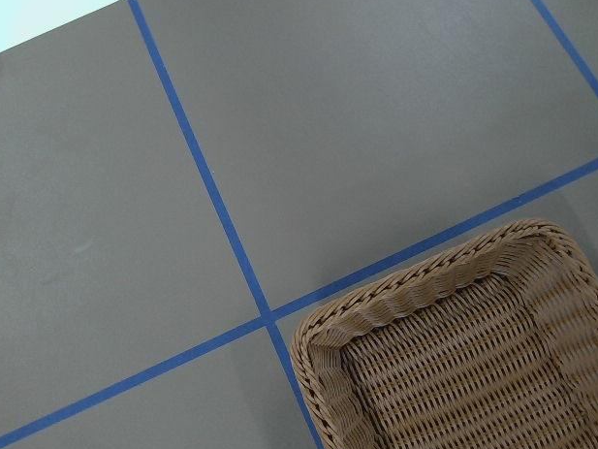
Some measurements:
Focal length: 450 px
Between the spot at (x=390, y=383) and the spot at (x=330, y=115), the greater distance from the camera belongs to the spot at (x=330, y=115).
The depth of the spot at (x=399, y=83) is 18.8 inches.
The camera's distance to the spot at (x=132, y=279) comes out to 17.6 inches.
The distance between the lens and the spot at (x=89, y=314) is 17.4 inches.
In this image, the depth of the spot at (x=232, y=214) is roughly 18.0 inches.
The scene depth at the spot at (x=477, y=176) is 17.7 inches.
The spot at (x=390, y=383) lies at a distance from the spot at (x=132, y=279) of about 10.5 inches.
